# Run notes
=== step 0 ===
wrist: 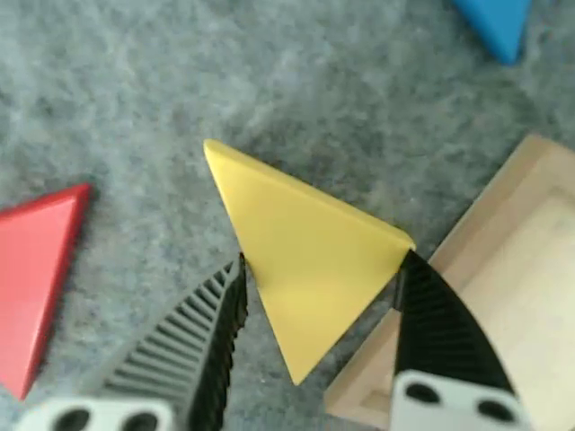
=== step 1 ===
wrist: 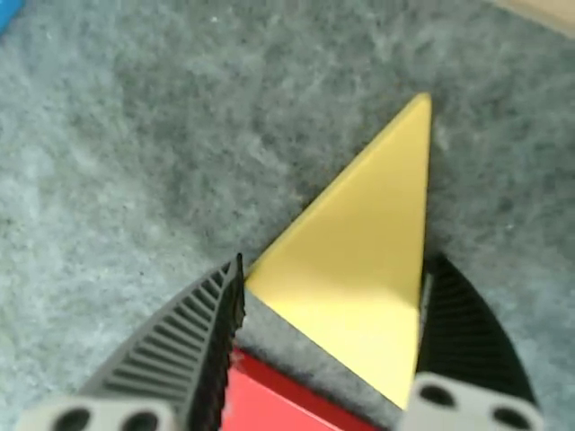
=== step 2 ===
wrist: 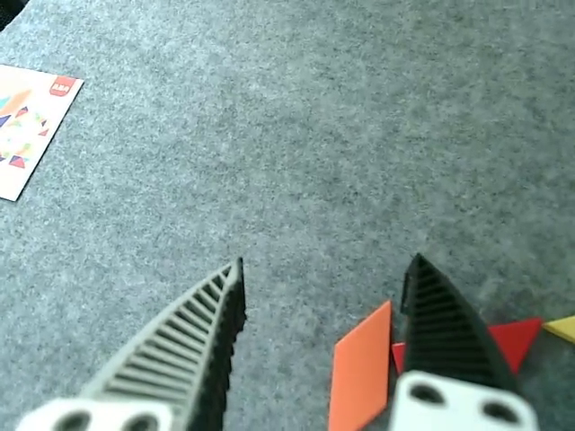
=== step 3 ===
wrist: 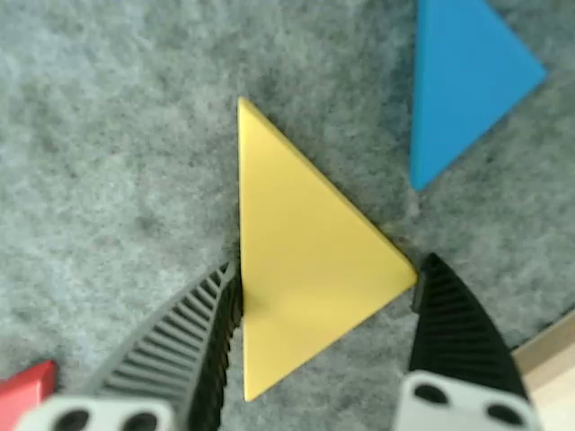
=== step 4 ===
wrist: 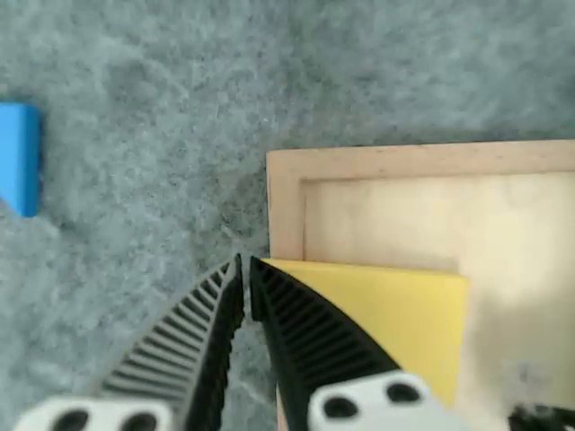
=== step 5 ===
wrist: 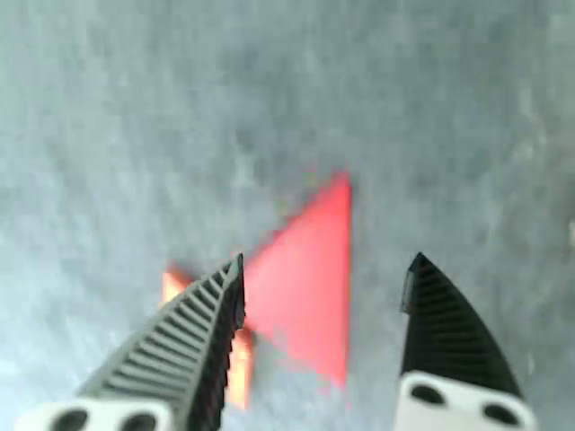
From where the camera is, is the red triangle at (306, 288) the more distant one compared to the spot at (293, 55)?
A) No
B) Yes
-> B
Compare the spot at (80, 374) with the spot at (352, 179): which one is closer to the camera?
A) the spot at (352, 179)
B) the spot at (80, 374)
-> A
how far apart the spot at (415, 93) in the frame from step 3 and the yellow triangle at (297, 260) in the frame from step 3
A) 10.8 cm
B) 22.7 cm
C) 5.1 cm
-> C
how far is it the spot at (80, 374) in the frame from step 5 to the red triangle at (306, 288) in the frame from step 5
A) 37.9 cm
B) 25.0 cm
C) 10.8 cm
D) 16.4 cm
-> C
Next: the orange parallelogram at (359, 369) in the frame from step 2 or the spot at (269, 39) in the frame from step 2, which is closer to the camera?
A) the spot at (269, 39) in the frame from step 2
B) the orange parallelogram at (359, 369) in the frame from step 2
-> B
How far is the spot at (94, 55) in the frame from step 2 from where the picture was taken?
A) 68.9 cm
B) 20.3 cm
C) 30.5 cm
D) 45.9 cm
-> C
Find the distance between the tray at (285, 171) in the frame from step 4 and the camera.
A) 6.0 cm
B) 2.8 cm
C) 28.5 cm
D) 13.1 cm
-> D
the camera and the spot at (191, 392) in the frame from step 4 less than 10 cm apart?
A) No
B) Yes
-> B
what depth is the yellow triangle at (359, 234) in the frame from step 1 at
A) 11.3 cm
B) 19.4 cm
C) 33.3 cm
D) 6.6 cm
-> A
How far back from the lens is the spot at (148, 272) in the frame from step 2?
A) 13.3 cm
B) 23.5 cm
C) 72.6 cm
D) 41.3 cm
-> B
